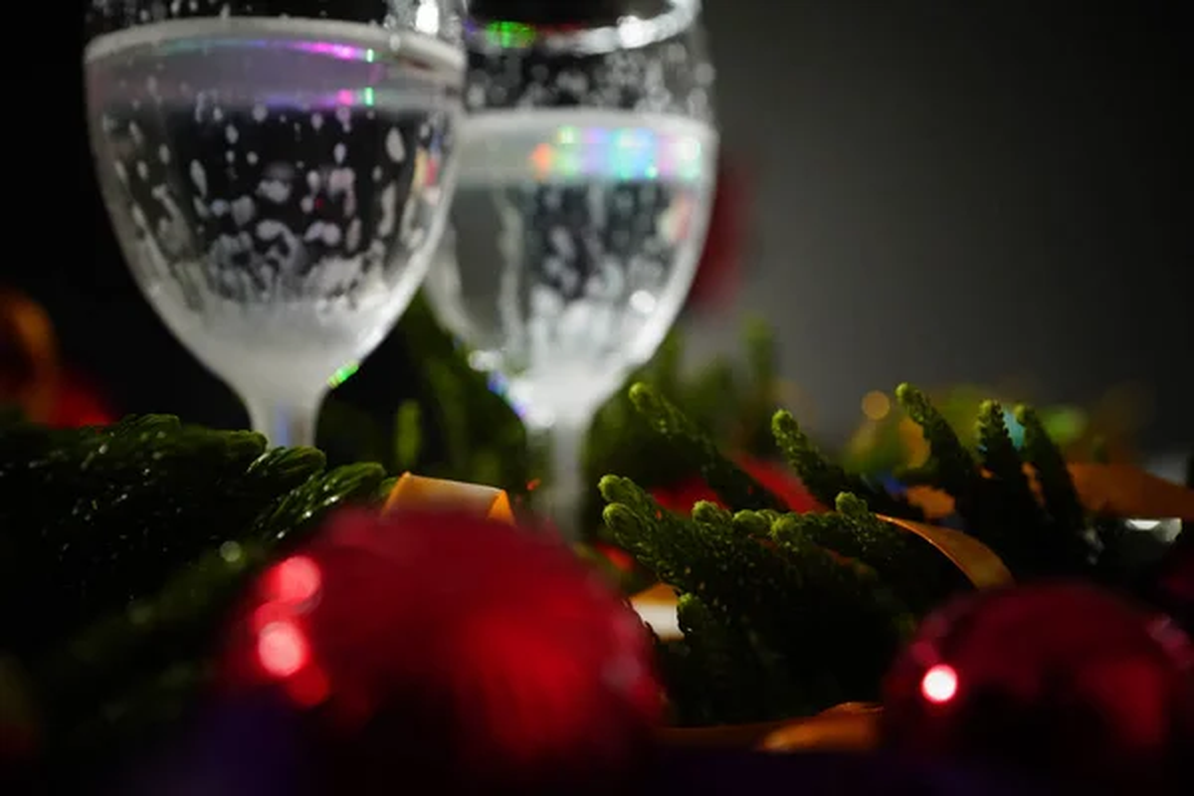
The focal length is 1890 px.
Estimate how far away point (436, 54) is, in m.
0.446
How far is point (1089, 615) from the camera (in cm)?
29.5
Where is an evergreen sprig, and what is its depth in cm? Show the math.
Pixel: (828, 564)
Edge pixels: (681, 599), (1071, 484)
Span in pixels = √((1071 - 681)² + (599 - 484)²) = 407 px
True span ≈ 8.0 cm
Depth = focal length · true span / span in pixels = 1890 · 8.0 / 407 = 37.1 cm
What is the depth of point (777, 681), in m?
0.359
